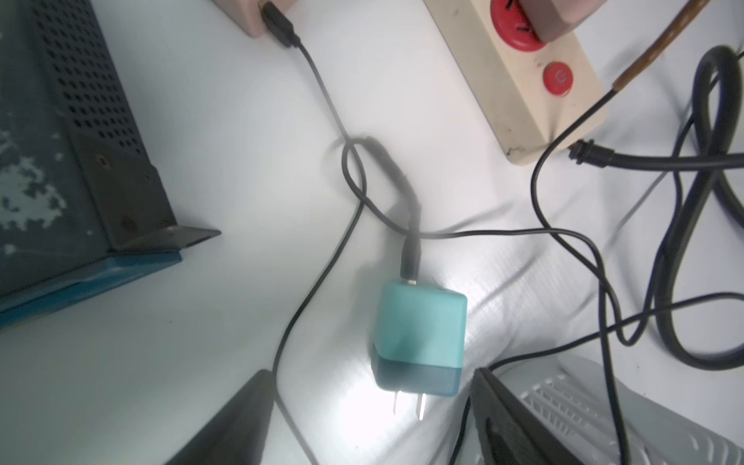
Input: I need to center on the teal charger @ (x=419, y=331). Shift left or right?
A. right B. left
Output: A. right
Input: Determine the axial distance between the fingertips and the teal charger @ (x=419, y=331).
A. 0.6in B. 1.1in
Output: B. 1.1in
